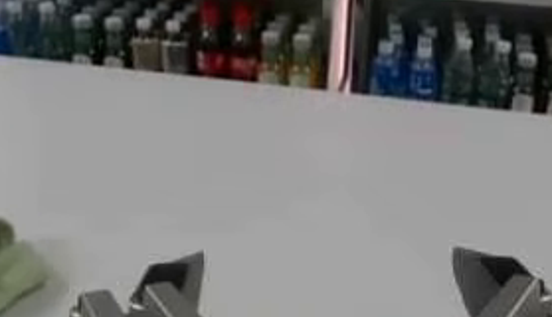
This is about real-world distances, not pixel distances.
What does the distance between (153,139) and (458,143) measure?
234 millimetres

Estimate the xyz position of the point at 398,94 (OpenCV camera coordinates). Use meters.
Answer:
(0.266, -0.138, 1.399)

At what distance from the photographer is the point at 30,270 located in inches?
14.50

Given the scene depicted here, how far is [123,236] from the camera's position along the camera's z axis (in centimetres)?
39.8

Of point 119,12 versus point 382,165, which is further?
point 119,12

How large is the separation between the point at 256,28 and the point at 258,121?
3.153 feet

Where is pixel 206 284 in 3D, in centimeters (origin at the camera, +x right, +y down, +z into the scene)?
(-3.6, 6.8, 35.9)

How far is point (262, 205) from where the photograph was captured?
16.87 inches

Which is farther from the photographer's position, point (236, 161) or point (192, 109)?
point (192, 109)

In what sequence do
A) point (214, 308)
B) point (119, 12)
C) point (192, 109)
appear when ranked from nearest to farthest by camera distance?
point (214, 308)
point (192, 109)
point (119, 12)

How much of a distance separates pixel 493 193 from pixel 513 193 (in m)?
0.014

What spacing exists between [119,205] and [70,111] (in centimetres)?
15.3

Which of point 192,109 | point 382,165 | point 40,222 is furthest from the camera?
point 192,109

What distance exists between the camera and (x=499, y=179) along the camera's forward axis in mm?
458

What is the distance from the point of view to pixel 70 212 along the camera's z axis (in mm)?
419

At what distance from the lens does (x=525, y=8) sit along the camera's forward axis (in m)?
1.492

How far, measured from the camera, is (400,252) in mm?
383

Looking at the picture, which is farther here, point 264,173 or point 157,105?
point 157,105

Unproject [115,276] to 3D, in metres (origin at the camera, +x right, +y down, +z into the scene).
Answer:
(-0.085, 0.064, 0.364)

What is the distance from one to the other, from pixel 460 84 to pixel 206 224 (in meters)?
1.058

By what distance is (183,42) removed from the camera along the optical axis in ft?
4.806

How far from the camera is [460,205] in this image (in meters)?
0.429

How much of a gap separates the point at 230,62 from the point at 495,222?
110.9 centimetres
